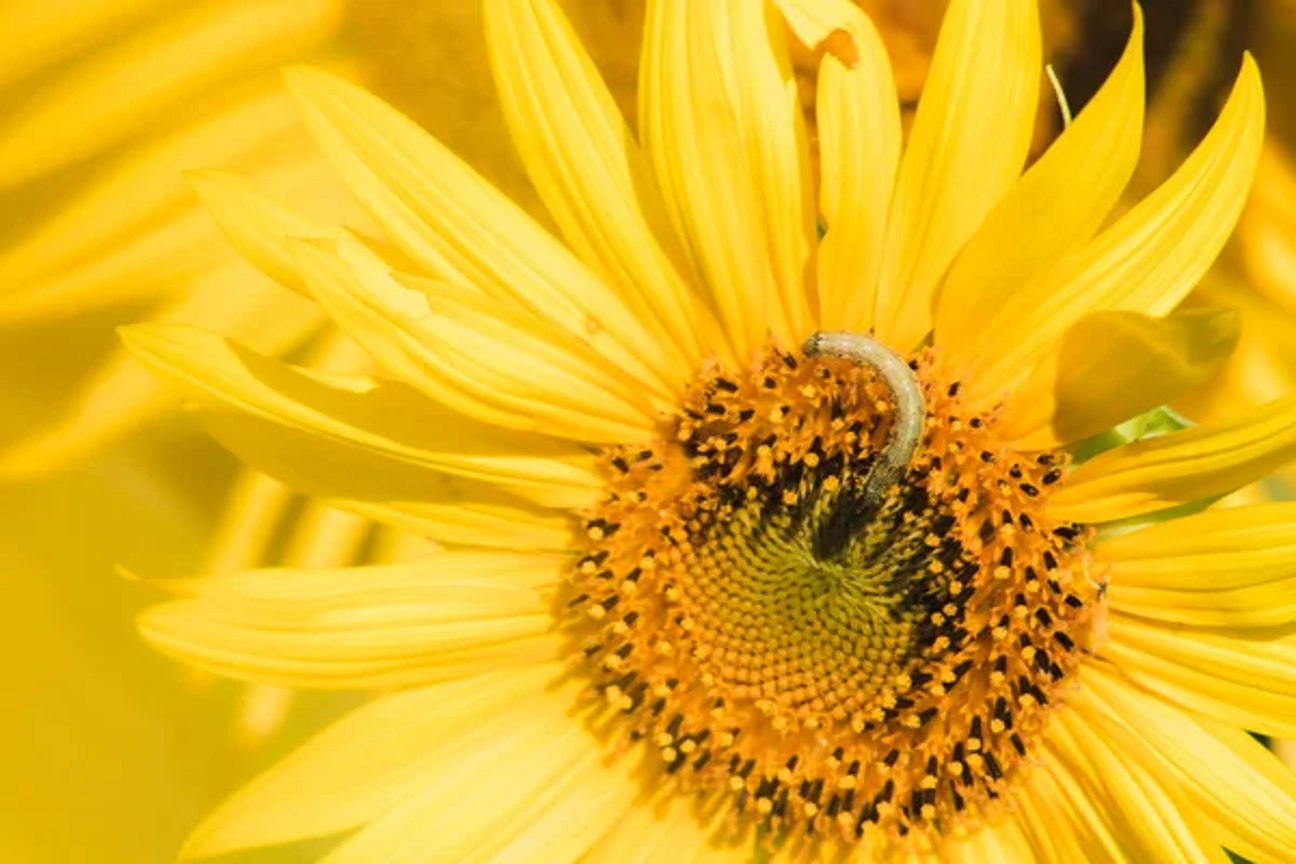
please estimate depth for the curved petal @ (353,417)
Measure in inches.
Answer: 9.8 in.
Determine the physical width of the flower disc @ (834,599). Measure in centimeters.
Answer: 5.9 cm.
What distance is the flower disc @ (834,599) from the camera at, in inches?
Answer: 10.1 in.
